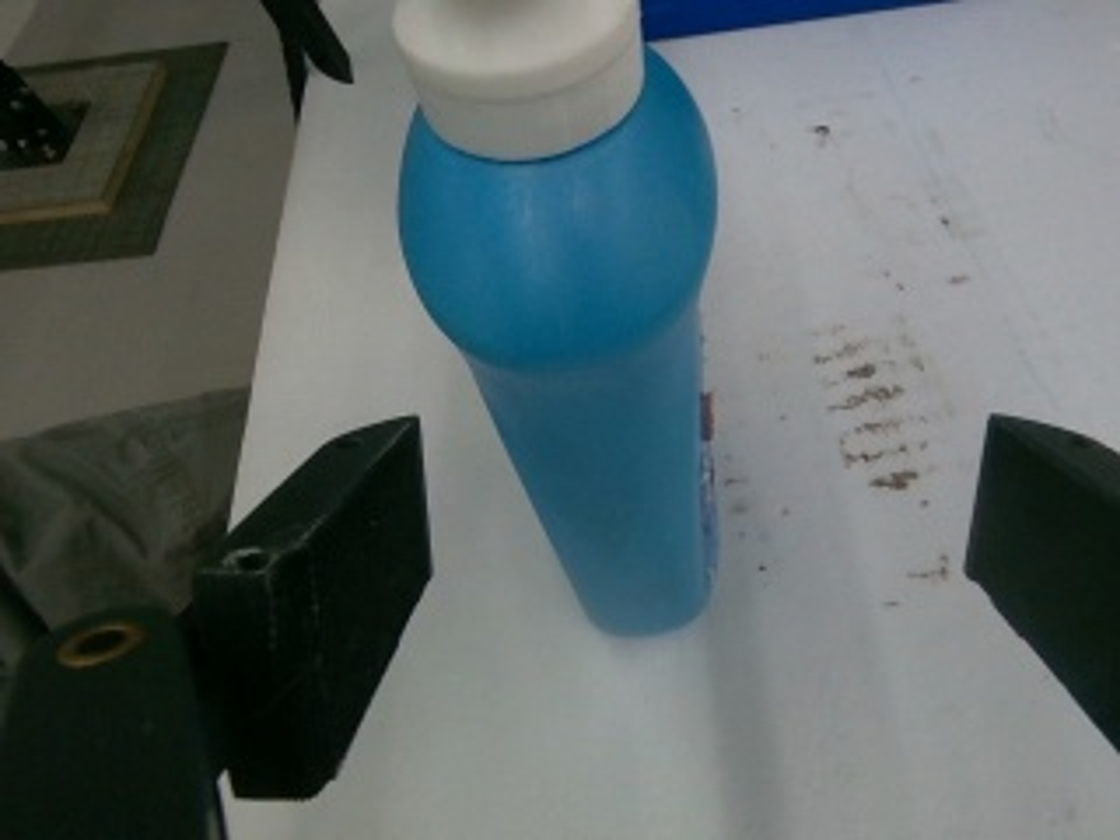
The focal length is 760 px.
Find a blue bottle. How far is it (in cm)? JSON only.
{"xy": [579, 351], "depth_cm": 11.2}
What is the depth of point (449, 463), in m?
0.281
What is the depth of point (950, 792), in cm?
21.1
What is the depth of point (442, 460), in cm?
28.2
